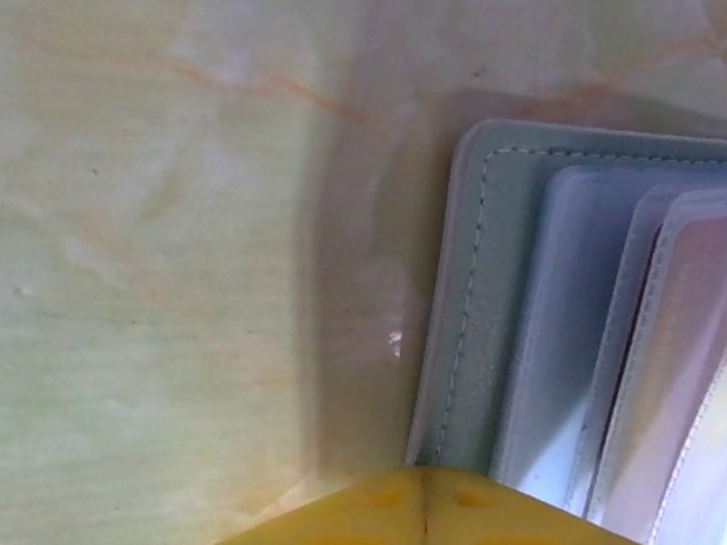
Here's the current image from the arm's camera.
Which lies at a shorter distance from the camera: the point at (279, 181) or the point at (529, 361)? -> The point at (279, 181)
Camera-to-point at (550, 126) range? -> 0.083 m
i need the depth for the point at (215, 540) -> 0.085 m
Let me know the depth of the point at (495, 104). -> 0.079 m
